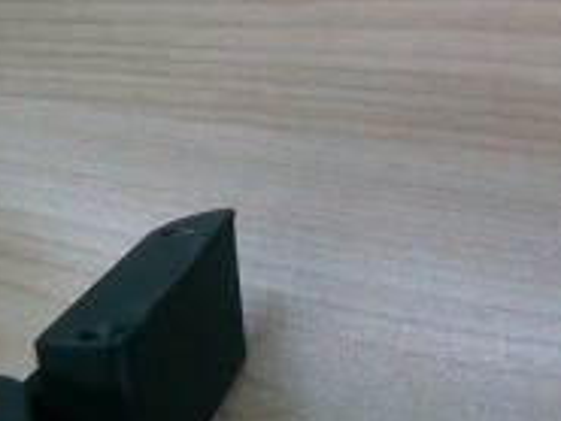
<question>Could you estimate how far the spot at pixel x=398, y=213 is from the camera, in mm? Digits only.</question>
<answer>115</answer>
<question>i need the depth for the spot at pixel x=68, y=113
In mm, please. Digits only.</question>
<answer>140</answer>
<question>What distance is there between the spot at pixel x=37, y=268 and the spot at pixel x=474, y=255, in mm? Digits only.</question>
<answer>75</answer>
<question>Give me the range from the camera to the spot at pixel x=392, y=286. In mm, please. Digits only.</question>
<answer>109</answer>
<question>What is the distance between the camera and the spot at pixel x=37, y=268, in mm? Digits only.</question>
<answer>124</answer>
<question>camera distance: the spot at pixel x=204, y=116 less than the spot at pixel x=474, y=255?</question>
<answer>No.</answer>
